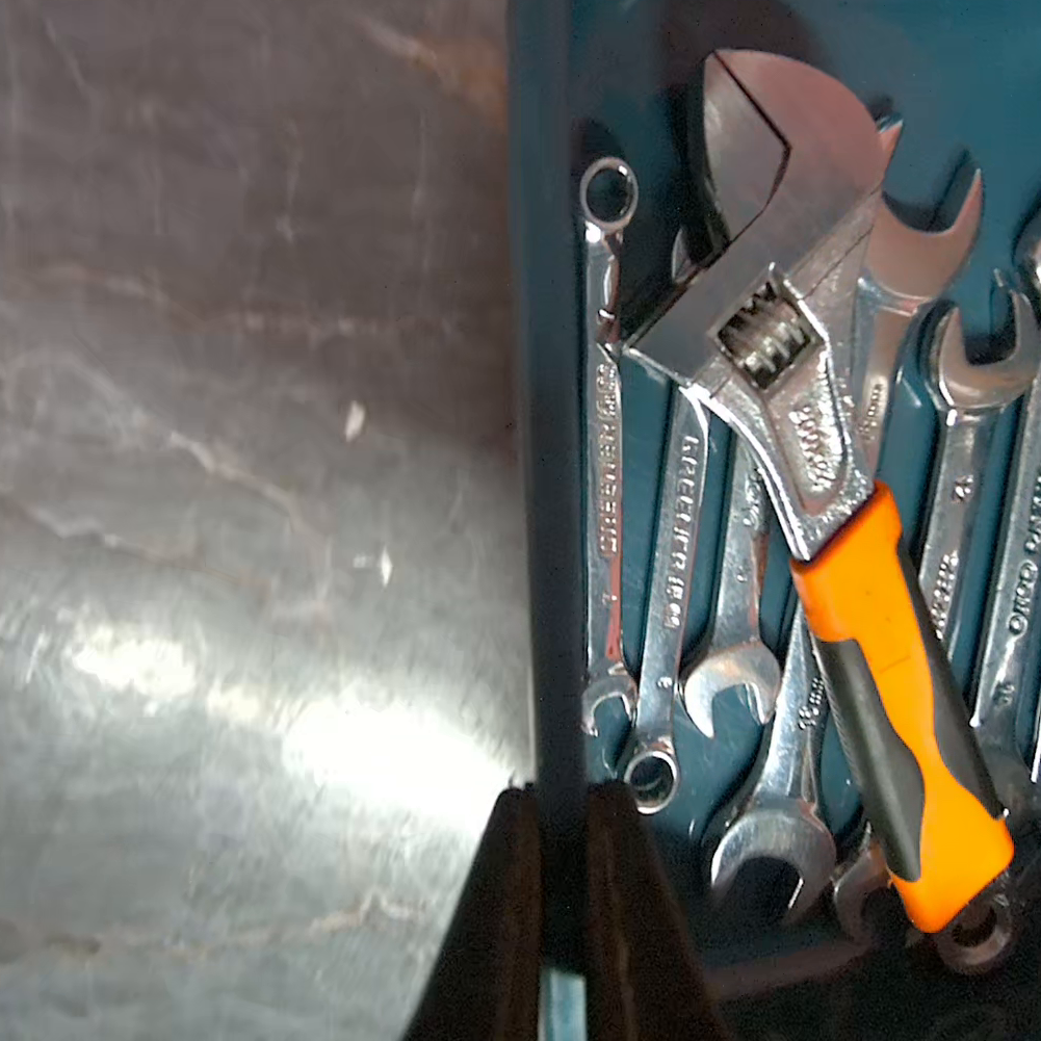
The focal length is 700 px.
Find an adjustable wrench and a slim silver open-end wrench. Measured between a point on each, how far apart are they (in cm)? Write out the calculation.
Adjustable wrench: pixel (754, 332), depth: about 12.5 cm
Slim silver open-end wrench: pixel (608, 188), depth: about 12.2 cm
Difference in the image plane: about 3.5 cm
Depth difference = 12.5 - 12.2 = 0.3 cm
Total distance = sqrt(difference in the image plane^2 + depth difference^2) = sqrt(3.5^2 + 0.3^2) = 3.5 cm
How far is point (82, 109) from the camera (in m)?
0.118
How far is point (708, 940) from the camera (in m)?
0.163
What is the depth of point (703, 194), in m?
0.122
